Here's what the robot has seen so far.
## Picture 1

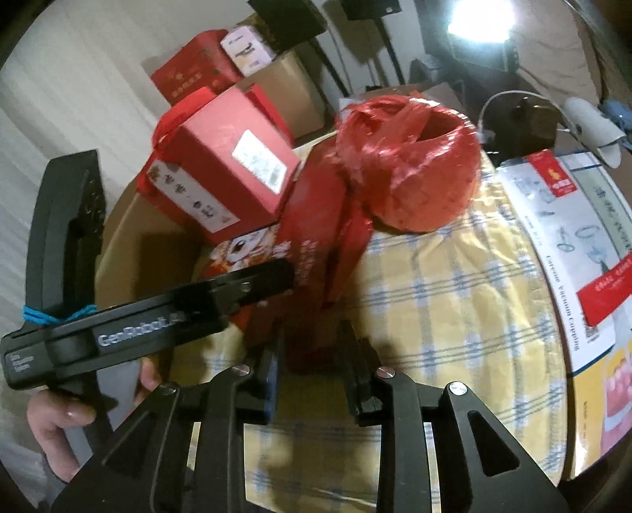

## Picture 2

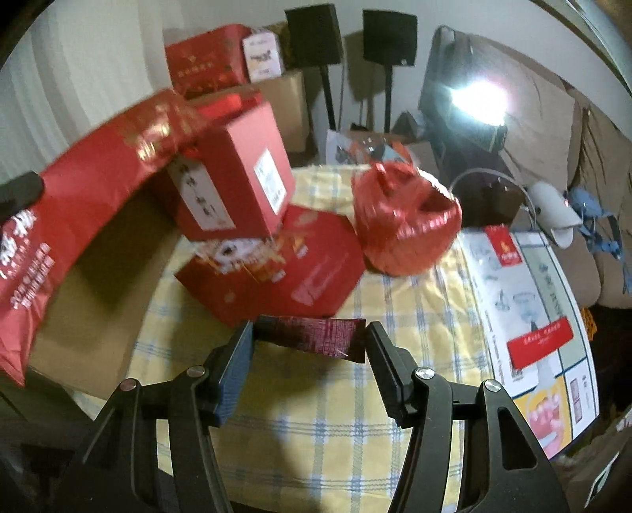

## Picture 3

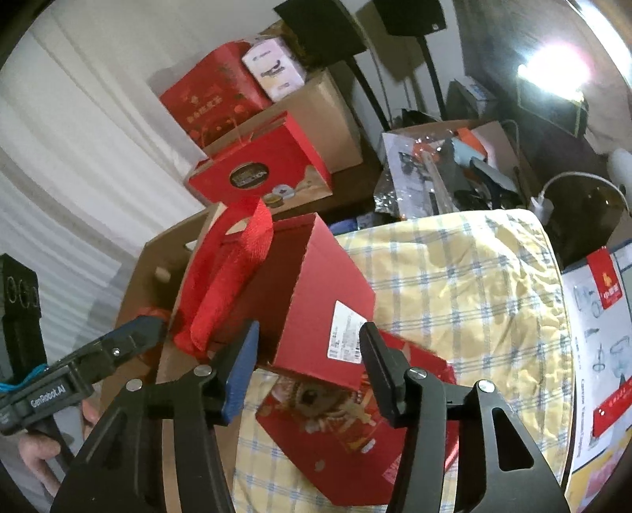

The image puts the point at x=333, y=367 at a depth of 15 centimeters.
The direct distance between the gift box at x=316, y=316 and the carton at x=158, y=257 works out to 40 centimeters.
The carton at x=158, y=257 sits 40 centimeters from the camera.
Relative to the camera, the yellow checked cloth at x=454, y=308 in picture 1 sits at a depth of 14 centimeters.
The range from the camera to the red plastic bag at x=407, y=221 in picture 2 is 17 centimeters.
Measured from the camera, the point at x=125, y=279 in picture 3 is 42 centimeters away.
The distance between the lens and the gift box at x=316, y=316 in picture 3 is 14 centimeters.
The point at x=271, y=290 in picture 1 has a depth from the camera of 13 centimeters.
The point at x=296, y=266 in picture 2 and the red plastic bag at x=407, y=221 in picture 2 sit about 10 centimeters from each other.
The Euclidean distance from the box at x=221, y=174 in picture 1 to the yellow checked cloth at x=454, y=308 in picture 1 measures 20 centimeters.
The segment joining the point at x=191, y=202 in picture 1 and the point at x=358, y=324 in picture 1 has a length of 19 centimeters.
